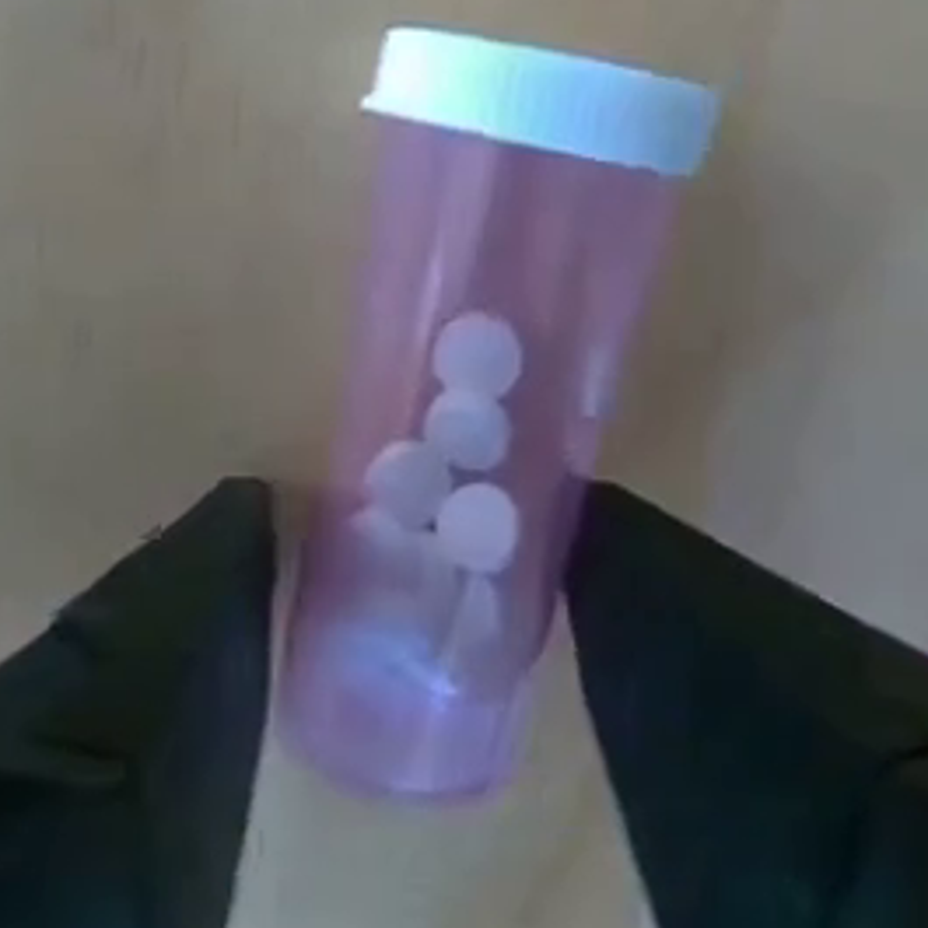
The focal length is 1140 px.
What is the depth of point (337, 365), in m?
0.119
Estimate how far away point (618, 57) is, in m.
0.116
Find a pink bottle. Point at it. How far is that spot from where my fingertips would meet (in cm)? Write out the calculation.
Where the fingertips would meet: pixel (442, 537), depth: about 11.0 cm
Pink bottle: pixel (478, 488), depth: about 9.7 cm
Ahead = object depth - fingertip depth = 9.7 - 11.0 = -1.3 cm
Right of the fingertips: about 0.2 cm
Down from the fingertips: about -0.6 cm
Distance = sqrt(ahead^2 + right^2 + down^2) = sqrt((-1.3)^2 + 0.2^2 + (-0.6)^2) = 1.4 cm
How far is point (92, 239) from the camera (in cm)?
11.2
